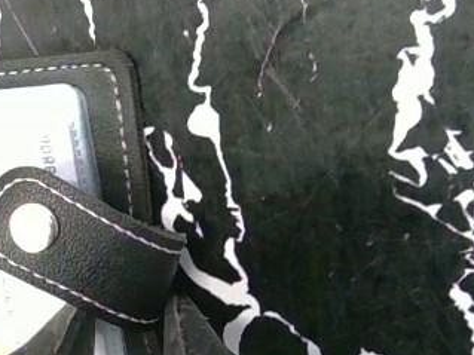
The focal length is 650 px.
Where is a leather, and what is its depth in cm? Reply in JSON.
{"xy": [107, 265], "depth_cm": 12.9}
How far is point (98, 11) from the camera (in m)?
0.133
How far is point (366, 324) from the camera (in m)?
0.130
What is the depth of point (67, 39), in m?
0.140
